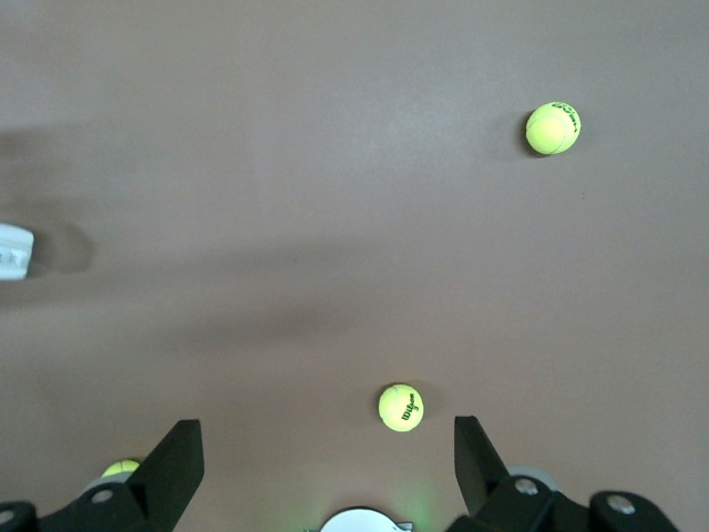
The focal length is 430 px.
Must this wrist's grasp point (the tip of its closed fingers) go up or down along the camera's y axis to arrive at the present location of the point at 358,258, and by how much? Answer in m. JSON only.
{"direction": "up", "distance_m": 0.073}

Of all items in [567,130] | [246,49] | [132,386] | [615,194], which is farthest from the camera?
[132,386]

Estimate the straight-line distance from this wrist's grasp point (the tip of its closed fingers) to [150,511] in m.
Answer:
0.07

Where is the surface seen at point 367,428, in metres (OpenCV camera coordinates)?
(0.016, 0.264, 0.703)

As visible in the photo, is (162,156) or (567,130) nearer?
(567,130)

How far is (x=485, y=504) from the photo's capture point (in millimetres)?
104

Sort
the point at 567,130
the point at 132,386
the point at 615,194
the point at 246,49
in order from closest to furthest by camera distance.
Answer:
the point at 567,130
the point at 246,49
the point at 615,194
the point at 132,386

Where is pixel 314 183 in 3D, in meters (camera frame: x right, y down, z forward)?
(-0.063, -0.122, 0.621)

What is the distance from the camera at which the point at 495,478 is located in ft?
0.37

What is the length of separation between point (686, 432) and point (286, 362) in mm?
667

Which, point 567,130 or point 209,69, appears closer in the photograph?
point 567,130

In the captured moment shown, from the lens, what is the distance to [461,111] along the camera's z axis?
0.60 m

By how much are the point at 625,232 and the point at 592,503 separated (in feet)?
2.12

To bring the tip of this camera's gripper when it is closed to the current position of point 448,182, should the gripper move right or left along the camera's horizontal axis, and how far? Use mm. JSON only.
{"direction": "right", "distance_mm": 142}

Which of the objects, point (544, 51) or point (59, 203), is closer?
point (544, 51)

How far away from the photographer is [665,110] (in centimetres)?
59.8

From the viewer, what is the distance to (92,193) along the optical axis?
2.053ft

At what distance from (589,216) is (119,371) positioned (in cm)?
76.8

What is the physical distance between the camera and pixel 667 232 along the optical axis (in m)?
0.63

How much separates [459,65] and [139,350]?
0.64 metres

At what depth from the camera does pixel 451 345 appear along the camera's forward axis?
26.46 inches

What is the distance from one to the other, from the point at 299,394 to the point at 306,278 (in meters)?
0.19

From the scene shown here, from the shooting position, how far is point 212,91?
0.60 m

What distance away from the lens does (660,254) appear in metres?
0.64

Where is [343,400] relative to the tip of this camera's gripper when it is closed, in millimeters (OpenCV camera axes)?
(-11, 155, 529)

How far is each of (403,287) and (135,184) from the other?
1.390 ft

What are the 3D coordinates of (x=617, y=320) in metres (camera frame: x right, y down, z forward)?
(0.405, 0.083, 0.662)
